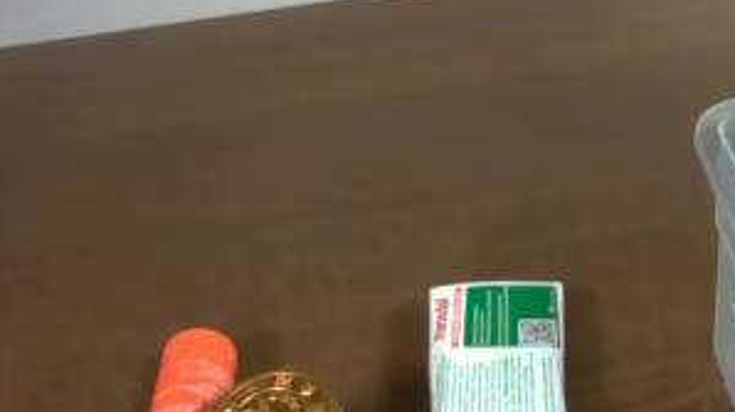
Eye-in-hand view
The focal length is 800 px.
Can you see whether the spot at pixel (418, 210) or the spot at pixel (376, 395) is farther from the camera?
(1) the spot at pixel (376, 395)
(2) the spot at pixel (418, 210)
2

In this image, which is closer: the spot at pixel (442, 403) or the spot at pixel (625, 326)?
(1) the spot at pixel (625, 326)
(2) the spot at pixel (442, 403)
2

camera to the spot at pixel (615, 247) distance pls
(1) 34.3 centimeters
(2) 54.8 centimeters
1

Find the distance between the spot at pixel (215, 302) and the camera.
(1) 279.8 centimeters
(2) 142.7 centimeters
(3) 72.7 centimeters
(4) 37.1 centimeters
4

